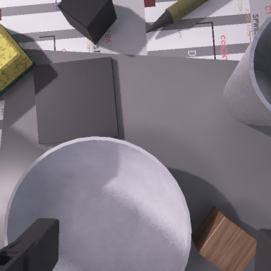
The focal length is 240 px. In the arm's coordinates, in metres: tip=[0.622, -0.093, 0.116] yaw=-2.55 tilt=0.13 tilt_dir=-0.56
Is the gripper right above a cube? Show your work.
Cube: at (224, 242)
Going straight down, the gripper lands at: (154, 192)
Gap right in the picture ≈ 0.063 m
Gap up in the picture ≈ -0.035 m
Picture right, in the arm's axes = (cos(yaw), sin(yaw)) = (cos(-2.55), sin(-2.55)) = (-0.830, -0.558)
Picture up, in the arm's axes = (-sin(yaw), cos(yaw)) = (0.558, -0.830)
Move = gap right × picture right + gap up × picture up = 0.063 × (-0.830, -0.558) + (-0.035) × (0.558, -0.830) = (-0.072, -0.006) m
Goal = tip + move = (0.622, -0.093) + (-0.072, -0.006) = (0.550, -0.099) m
Length of the move = √((-0.072)² + (-0.006)²) = 0.072 m
Lined up (within 0.02 m)? 0.072 ≥ 0.02, so no
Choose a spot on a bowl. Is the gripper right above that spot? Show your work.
Bowl: at (104, 207)
Going straight down, the gripper lands at: (154, 192)
Gap right in the picture ≈ -0.051 m
Gap up in the picture ≈ -0.021 m
Picture right, in the arm's axes = (cos(yaw), sin(yaw)) = (cos(-2.55), sin(-2.55)) = (-0.830, -0.558)
Picture up, in the arm's axes = (-sin(yaw), cos(yaw)) = (0.558, -0.830)
Move = gap right × picture right + gap up × picture up = -0.051 × (-0.830, -0.558) + (-0.021) × (0.558, -0.830) = (0.031, 0.046) m
Goal = tip + move = (0.622, -0.093) + (0.031, 0.046) = (0.653, -0.047) m
Length of the move = √(0.031² + 0.046²) = 0.055 m
Lined up (within 0.02 m)? 0.055 ≥ 0.02, so no
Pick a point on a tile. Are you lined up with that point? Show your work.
Tile: at (76, 100)
Going straight down, the gripper lands at: (154, 192)
Gap right in the picture ≈ -0.088 m
Gap up in the picture ≈ 0.091 m
Picture right, in the arm's axes = (cos(yaw), sin(yaw)) = (cos(-2.55), sin(-2.55)) = (-0.830, -0.558)
Picture up, in the arm's axes = (-sin(yaw), cos(yaw)) = (0.558, -0.830)
Move = gap right × picture right + gap up × picture up = -0.088 × (-0.830, -0.558) + 0.091 × (0.558, -0.830) = (0.124, -0.026) m
Goal = tip + move = (0.622, -0.093) + (0.124, -0.026) = (0.746, -0.119) m
Length of the move = √(0.124² + (-0.026)²) = 0.127 m
Lined up (within 0.02 m)? 0.127 ≥ 0.02, so no
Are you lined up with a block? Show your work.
Block: at (89, 16)
Going straight down, the gripper lands at: (154, 192)
Gap right in the picture ≈ -0.071 m
Gap up in the picture ≈ 0.167 m
Picture right, in the arm's axes = (cos(yaw), sin(yaw)) = (cos(-2.55), sin(-2.55)) = (-0.830, -0.558)
Picture up, in the arm's axes = (-sin(yaw), cos(yaw)) = (0.558, -0.830)
Move = gap right × picture right + gap up × picture up = -0.071 × (-0.830, -0.558) + 0.167 × (0.558, -0.830) = (0.152, -0.099) m
Goal = tip + move = (0.622, -0.093) + (0.152, -0.099) = (0.774, -0.192) m
Length of the move = √(0.152² + (-0.099)²) = 0.181 m
Lined up (within 0.02 m)? 0.181 ≥ 0.02, so no
